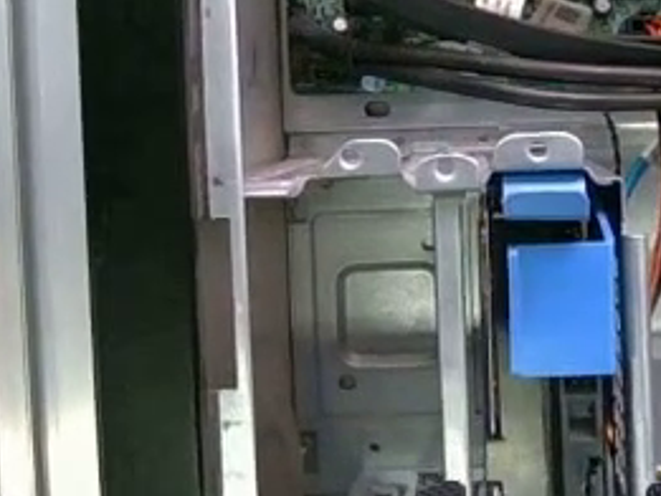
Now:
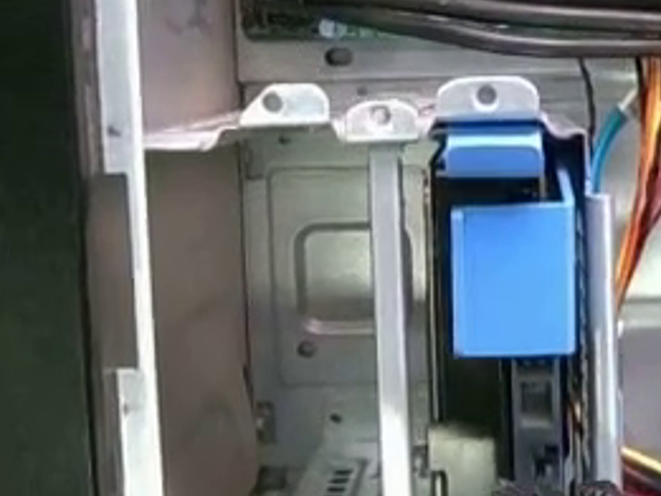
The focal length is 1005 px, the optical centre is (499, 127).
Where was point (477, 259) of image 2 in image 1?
[531, 292]
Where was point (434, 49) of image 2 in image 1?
[467, 102]
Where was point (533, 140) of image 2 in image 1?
[578, 187]
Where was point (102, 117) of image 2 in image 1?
[208, 169]
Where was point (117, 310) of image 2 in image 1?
[220, 337]
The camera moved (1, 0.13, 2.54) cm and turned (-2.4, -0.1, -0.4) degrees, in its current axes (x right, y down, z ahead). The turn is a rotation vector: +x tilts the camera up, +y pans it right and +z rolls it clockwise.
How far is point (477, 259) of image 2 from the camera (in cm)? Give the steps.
Same point in image 1: (531, 292)
Lens distortion: small
Without the rotation = (531, 292) rotated by (2.4, 0.1, 0.4) degrees = (532, 249)
Parallax in x = 532 − 477 = 55 px
Pixels from centre = 532 − 499 = 33 px
Depth = (focal length × move right − pixels from centre × move ahead) ÷ parallax = (1005 × 1 − 33 × 2.54) ÷ 55 = (1005 − 83.82) ÷ 55 = 921.18 ÷ 55 = 16.7 cm
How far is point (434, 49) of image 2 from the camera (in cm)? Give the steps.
Same point in image 1: (467, 102)
Lens distortion: small
Without the rotation = (467, 102) rotated by (2.4, 0.1, 0.4) degrees = (469, 60)
Parallax in x = 469 − 434 = 35 px
Pixels from centre = 469 − 499 = -30 px
Depth = (focal length × move right − pixels from centre × move ahead) ÷ parallax = (1005 × 1 − (-30) × 2.54) ÷ 35 = (1005 − (-76.2)) ÷ 35 = 1081.2 ÷ 35 = 30.9 cm
